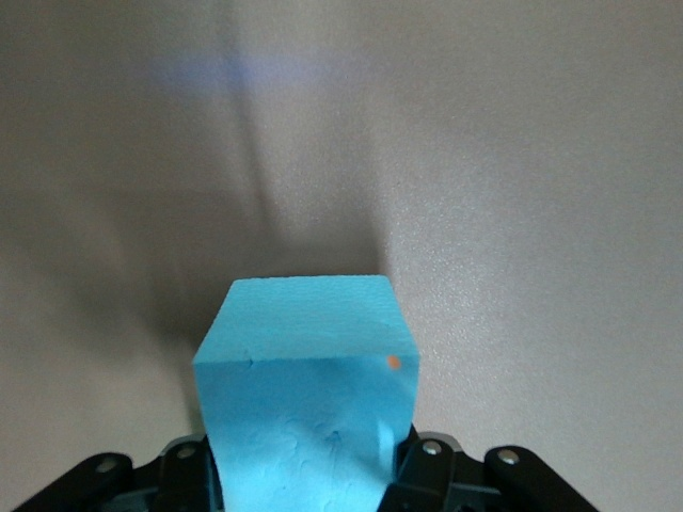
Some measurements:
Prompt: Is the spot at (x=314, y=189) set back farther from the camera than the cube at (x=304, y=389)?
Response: Yes

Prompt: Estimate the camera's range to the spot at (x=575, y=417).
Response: The spot at (x=575, y=417) sits about 19.7 cm away.

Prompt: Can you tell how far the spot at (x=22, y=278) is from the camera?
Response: Close to 16.0 cm.

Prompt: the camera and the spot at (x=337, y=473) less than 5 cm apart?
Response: No

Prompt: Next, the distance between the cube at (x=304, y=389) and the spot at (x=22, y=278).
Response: Roughly 12.9 cm in a straight line.

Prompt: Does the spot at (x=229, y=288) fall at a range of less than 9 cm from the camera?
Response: No

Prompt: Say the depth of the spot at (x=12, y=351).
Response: The depth is 16.8 cm.

